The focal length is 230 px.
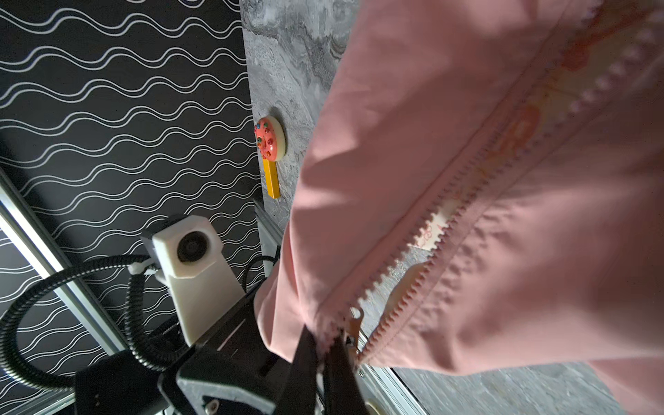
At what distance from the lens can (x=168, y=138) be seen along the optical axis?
0.450 metres

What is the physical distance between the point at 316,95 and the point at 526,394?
1.026ft

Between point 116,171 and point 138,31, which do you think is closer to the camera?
point 138,31

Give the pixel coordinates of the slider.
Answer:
(353, 322)

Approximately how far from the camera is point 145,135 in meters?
0.427

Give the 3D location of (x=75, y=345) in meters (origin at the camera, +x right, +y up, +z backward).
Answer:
(-0.534, -0.293, -0.504)

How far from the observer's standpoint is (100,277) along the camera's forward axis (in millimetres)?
478

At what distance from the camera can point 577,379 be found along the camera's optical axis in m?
0.141

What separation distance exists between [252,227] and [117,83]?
39.9 cm

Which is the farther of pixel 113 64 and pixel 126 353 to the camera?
pixel 113 64

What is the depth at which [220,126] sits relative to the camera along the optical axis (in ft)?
1.629

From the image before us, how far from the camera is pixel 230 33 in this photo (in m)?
0.439

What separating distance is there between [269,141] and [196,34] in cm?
24.3

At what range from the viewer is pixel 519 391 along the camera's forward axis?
17.2 centimetres

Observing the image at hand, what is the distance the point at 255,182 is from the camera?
601 millimetres

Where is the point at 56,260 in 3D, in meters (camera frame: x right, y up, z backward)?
(-0.456, -0.096, -0.401)

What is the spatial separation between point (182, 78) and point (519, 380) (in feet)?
1.899

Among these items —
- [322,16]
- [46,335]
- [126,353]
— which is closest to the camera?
[126,353]
